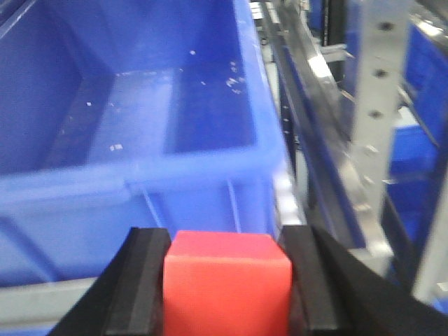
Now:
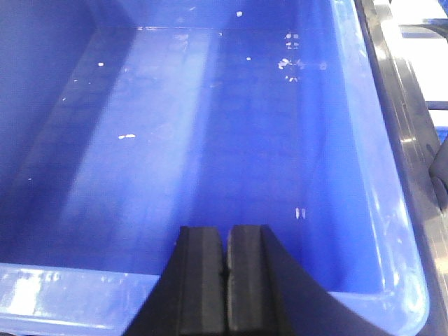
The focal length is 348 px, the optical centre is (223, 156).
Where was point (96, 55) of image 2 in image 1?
[85, 98]
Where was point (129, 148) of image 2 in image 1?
[118, 156]
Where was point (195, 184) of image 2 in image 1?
hidden
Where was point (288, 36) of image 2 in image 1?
[232, 64]
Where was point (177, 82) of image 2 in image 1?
[151, 107]
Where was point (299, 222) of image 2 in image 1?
hidden
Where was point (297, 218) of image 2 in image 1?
hidden
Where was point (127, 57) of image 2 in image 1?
[110, 95]
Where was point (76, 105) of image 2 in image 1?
[73, 134]
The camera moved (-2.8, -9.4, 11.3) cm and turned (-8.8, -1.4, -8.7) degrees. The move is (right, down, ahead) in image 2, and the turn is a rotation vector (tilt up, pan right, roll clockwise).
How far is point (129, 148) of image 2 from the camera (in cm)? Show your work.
Same point in image 1: (118, 156)
Lens distortion: small
With the camera's turn undone = (118, 156) rotated by (8.8, 1.4, 8.7) degrees = (131, 87)
Shift in y = 87 - 148 = -61 px
Pixels from centre = 87 - 156 = -69 px
Depth = (focal length * move down - pixels from centre * move ahead) / shift = (348 * (-9.4) - (-69) * 11.3) / (-61) = (-3271.2 - (-779.7)) / (-61) = -2491.5 / (-61) = 40.8 cm
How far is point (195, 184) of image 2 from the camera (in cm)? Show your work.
Same point in image 1: hidden, so can't triangulate
Depth by eye ~ 37.3 cm
